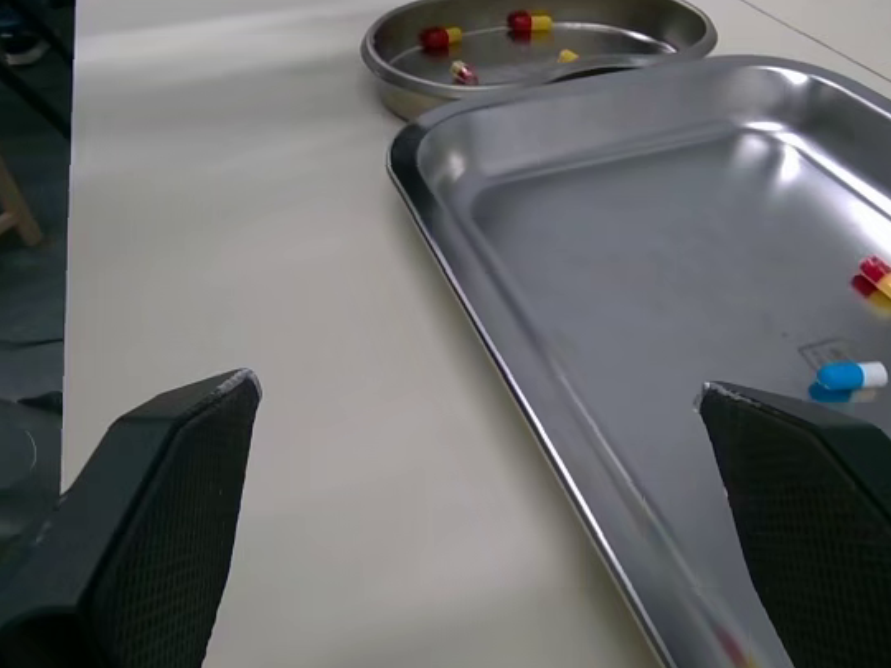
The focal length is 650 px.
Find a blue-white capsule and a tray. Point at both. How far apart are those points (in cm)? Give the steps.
Blue-white capsule: pixel (845, 375), depth ≈ 19.1 cm
Tray: pixel (621, 27), depth ≈ 36.9 cm
Difference in the image plane ≈ 19.5 cm
Depth difference = 36.9 - 19.1 = 17.8 cm
Total distance = √(difference in the image plane² + depth difference²) = √(19.5² + 17.8²) = 26.4 cm
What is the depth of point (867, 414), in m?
0.188
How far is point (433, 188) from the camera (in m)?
0.223
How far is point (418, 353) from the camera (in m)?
0.208
